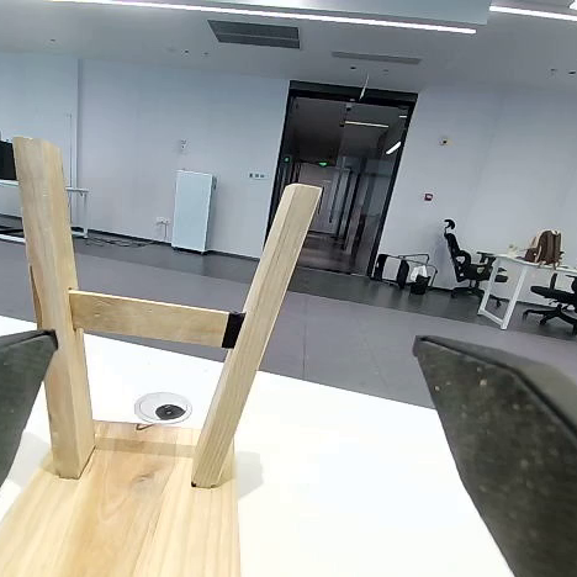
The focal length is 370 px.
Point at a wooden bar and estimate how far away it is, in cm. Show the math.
Position in the image: (298, 200)
Edge pixels: (199, 486), (305, 185)
Apparent size = √((305 - 199)² + (486 - 185)²) = 319 px
True size ≈ 21.9 cm
Distance from the camera = focal length × true size / apparent size = 370 × 21.9 / 319 = 25.4 cm
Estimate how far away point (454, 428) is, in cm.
8.0
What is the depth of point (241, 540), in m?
0.240
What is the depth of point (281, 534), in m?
0.251
